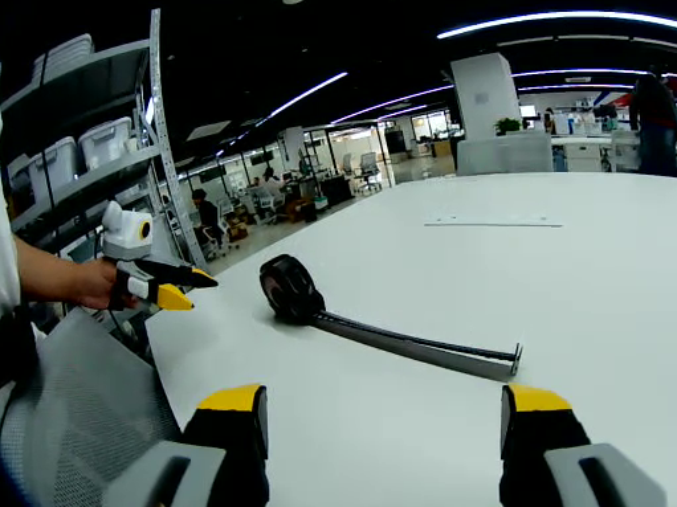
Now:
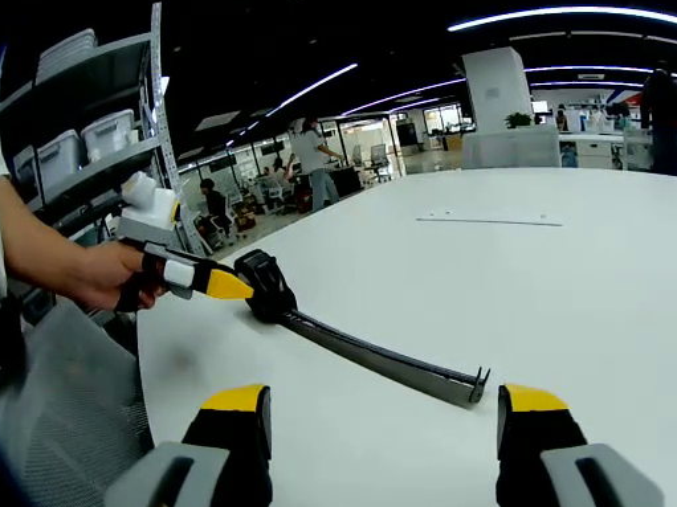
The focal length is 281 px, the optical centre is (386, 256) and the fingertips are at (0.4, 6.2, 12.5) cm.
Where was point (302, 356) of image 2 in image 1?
[339, 352]
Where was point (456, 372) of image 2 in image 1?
[494, 351]
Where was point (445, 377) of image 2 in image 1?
[485, 357]
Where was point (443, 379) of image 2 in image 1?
[482, 359]
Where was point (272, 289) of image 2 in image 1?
[302, 292]
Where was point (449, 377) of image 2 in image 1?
[489, 357]
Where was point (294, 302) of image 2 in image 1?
[323, 304]
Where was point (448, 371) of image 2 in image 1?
[487, 351]
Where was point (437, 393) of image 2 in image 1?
[478, 372]
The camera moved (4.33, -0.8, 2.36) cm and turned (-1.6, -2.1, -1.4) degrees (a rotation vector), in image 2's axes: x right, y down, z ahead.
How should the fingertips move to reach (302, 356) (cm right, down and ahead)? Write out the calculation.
In image 1: (339, 352)
Lens distortion: too large to triangulate
Estimated depth ≈ 25.6 cm
Right of the camera ≈ -8.3 cm
Down from the camera ≈ 9.9 cm
Offset = (right, down, depth) - fingertips = (-8.3, 9.9, 25.6) - (0.4, 6.2, 12.5) = (-8.7, 3.7, 13.1) cm
Between the fingers? no
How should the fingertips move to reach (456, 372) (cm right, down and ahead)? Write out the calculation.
In image 1: (494, 351)
Lens distortion: too large to triangulate
Estimated depth ≈ 18.9 cm
Right of the camera ≈ 5.1 cm
Down from the camera ≈ 8.5 cm
Offset = (right, down, depth) - fingertips = (5.1, 8.5, 18.9) - (0.4, 6.2, 12.5) = (4.7, 2.3, 6.4) cm
Between the fingers? no
